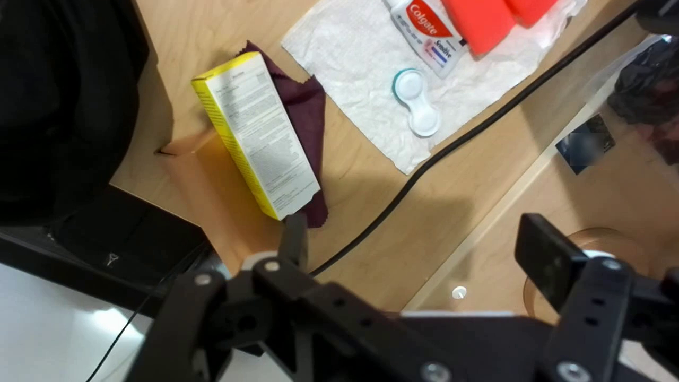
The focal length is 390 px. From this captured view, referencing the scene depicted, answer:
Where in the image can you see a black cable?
(478, 129)

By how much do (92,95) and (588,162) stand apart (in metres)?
0.461

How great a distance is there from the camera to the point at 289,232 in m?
0.139

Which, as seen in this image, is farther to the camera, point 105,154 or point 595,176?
point 595,176

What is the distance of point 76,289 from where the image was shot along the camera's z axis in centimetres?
112.5

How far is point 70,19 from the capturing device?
0.797 ft

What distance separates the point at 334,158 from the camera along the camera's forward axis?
38.4 centimetres

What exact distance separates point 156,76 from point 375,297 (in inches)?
13.00

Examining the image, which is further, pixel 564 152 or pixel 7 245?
pixel 7 245

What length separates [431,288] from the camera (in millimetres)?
471

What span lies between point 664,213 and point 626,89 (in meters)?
0.180

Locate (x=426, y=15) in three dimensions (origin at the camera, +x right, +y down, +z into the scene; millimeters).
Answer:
(71, -147, 325)

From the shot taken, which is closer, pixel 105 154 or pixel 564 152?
pixel 105 154

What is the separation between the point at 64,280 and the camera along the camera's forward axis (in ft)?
3.693

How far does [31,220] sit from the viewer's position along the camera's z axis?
11.67 inches

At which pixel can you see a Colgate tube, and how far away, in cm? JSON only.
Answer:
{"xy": [433, 37], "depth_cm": 34.2}

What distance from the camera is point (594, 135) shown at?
0.407m

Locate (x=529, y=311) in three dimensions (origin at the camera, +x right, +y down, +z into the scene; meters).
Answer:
(0.232, 0.148, 0.483)

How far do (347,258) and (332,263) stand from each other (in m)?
0.018
